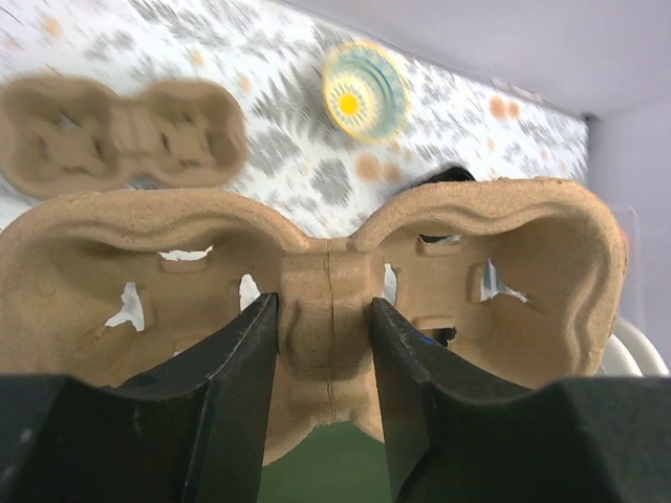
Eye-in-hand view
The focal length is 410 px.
object width the bowl = 11 cm
proximity winner the tan pulp cup carrier located at (70, 254) vs the bowl = the tan pulp cup carrier
